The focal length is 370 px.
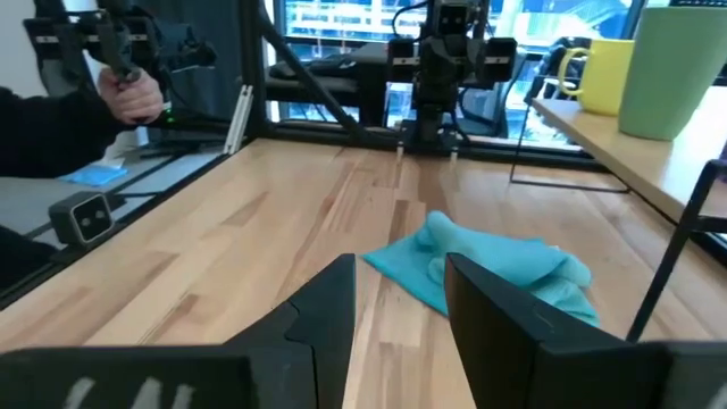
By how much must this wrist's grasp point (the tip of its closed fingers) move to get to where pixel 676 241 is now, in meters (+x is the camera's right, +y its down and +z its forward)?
(0.188, 0.005, 0.126)

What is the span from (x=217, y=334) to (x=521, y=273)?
27.3 cm

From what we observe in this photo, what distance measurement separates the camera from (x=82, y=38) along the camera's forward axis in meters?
0.469

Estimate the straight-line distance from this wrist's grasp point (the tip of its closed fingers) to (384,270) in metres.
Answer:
0.293

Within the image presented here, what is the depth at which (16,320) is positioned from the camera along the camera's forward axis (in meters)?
0.305

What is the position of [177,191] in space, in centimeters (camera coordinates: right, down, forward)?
(-28.5, -2.1, 54.0)

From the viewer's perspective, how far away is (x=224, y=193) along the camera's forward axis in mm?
547

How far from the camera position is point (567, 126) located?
1.459 feet

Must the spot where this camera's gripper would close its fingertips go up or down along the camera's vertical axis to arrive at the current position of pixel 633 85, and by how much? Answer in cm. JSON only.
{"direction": "up", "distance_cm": 14.6}

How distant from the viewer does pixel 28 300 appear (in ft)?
1.072

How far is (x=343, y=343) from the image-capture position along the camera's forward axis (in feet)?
0.268

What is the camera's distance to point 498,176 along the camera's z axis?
2.230 feet

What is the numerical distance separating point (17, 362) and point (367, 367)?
279 mm

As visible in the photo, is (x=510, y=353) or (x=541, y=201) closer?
(x=510, y=353)

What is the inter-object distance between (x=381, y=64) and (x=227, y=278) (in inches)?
32.58

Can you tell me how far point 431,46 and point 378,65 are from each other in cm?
54.2

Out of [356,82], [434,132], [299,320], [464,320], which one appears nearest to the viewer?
[299,320]

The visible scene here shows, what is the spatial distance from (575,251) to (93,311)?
52.2 centimetres

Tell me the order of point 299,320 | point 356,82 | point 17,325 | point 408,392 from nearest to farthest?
point 299,320 → point 408,392 → point 17,325 → point 356,82

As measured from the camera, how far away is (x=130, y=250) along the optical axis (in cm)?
40.4

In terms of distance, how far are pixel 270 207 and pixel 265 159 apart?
0.651 ft

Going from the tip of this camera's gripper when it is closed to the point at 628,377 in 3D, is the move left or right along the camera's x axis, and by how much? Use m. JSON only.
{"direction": "right", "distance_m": 0.018}

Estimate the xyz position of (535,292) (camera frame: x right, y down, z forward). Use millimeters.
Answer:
(151, 79, 334)

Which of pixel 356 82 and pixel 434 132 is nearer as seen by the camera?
pixel 434 132

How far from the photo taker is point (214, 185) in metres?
0.569

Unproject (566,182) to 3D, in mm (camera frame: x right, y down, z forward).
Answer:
(359, -43, 670)
